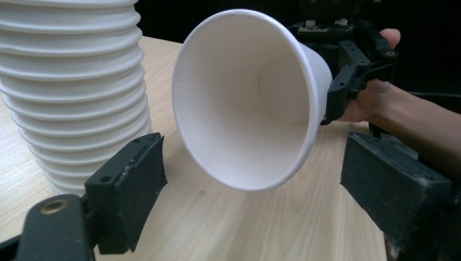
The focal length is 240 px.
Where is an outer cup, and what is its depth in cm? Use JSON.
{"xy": [251, 78], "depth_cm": 16.9}
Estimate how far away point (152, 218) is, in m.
0.187
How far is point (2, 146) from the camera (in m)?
0.241
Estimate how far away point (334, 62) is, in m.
0.201
